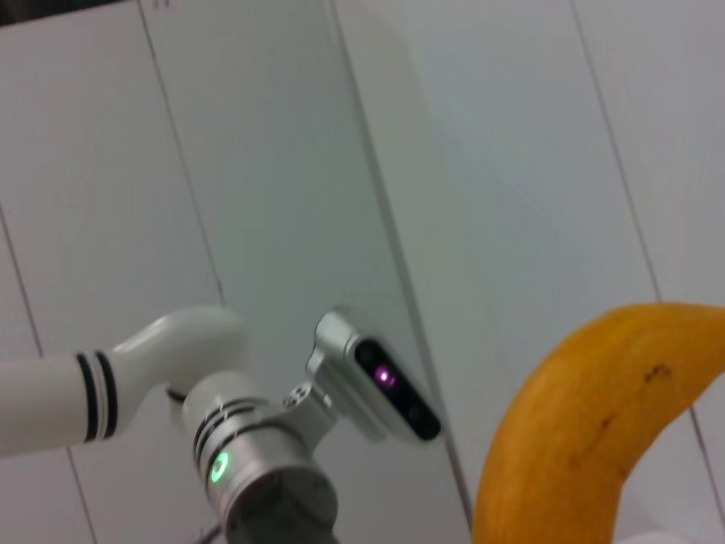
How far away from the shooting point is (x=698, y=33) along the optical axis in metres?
0.446

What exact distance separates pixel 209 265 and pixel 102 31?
0.485 metres

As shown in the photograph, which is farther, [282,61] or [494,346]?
[282,61]

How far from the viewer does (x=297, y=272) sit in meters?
1.361

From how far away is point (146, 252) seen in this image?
1.348m

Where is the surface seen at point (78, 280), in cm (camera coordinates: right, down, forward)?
(-56.7, 1.3, 134.5)

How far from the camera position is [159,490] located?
4.523ft

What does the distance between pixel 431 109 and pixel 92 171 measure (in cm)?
75.7

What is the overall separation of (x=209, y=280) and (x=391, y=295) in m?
0.362

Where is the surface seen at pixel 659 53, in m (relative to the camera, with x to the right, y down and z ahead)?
(0.202, -0.153, 0.483)

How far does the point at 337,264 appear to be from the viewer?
1.363 metres

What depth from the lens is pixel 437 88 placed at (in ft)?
2.795

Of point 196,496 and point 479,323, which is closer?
point 479,323

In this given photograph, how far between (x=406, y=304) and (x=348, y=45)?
50.1cm

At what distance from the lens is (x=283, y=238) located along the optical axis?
4.454 feet

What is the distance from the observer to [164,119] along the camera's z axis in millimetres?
1333

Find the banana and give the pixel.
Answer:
(590, 431)
